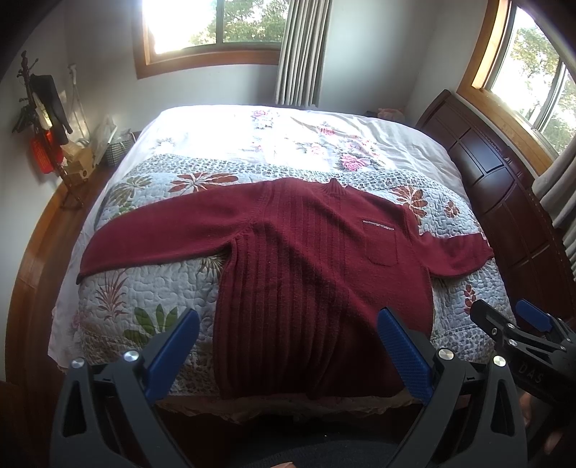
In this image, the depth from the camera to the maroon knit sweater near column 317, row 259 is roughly 41.1 cm.
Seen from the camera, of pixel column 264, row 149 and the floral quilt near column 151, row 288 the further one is pixel column 264, row 149.
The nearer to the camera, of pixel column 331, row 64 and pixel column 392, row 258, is pixel column 392, row 258.
